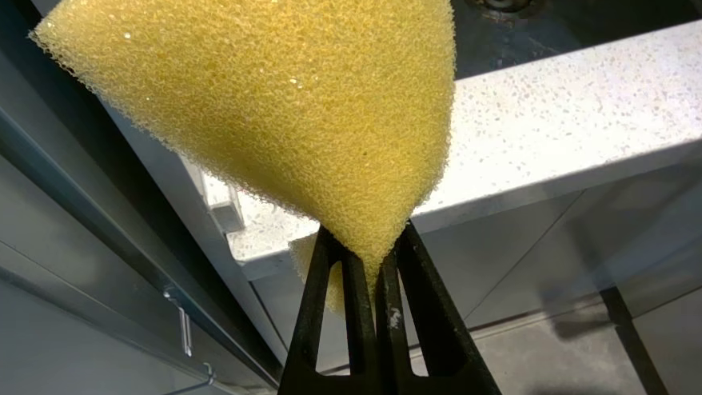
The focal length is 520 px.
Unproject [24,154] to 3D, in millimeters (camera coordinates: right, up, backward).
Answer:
(-124, 16, -193)

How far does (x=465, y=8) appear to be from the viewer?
0.77 meters

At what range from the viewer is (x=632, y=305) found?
1.05 metres

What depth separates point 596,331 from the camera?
1.09 meters

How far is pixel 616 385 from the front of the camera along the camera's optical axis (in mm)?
1052

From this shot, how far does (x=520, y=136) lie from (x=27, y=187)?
12.43 inches

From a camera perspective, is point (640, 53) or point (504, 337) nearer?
point (640, 53)

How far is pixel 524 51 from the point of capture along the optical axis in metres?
0.72

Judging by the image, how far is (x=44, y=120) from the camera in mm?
200

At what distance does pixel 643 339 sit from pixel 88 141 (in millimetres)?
1120

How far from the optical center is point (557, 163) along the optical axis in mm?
378

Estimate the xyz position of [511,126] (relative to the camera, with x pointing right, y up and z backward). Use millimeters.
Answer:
(116, 51, -392)

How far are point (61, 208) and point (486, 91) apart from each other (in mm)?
305

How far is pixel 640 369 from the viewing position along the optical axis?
1.06 meters

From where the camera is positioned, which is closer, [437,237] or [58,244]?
[58,244]

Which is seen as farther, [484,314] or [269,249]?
[484,314]

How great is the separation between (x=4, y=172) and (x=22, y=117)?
2.2 centimetres

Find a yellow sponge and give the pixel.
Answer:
[292, 79]
